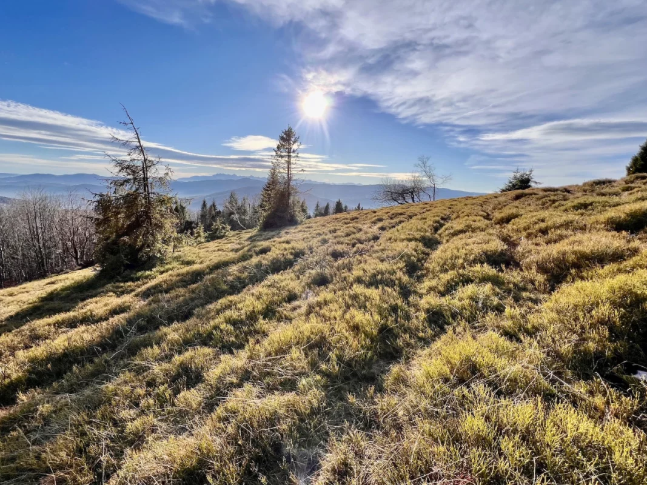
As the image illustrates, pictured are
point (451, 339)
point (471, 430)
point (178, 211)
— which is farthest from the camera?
point (178, 211)

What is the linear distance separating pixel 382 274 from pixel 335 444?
5.11 meters

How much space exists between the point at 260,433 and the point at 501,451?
2.27 metres

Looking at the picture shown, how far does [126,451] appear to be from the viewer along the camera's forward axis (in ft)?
9.15

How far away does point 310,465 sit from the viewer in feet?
8.32

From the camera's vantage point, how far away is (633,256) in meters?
5.23

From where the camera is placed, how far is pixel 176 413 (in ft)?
10.8

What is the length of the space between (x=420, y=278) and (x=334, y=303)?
253cm

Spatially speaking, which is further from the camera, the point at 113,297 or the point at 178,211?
the point at 178,211

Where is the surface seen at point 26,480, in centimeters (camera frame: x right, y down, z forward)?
(-321, 257, 265)

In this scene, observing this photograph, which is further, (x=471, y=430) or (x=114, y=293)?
(x=114, y=293)

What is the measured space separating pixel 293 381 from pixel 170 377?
2.09 m

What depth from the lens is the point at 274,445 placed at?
2749mm

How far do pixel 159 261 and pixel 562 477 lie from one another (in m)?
18.4

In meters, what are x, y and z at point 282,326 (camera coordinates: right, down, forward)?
(-0.86, 1.72, 5.30)

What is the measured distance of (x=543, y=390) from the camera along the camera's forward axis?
2.79 metres

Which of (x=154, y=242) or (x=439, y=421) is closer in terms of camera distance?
(x=439, y=421)

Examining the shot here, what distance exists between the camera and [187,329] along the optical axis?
5.74 m

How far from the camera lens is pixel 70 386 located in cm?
436

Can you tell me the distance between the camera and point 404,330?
180 inches

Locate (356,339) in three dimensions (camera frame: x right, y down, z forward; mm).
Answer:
(520, 1604, 4334)

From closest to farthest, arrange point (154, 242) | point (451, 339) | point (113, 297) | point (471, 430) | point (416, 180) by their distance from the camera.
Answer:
point (471, 430) → point (451, 339) → point (113, 297) → point (154, 242) → point (416, 180)

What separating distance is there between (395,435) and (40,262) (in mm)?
65191
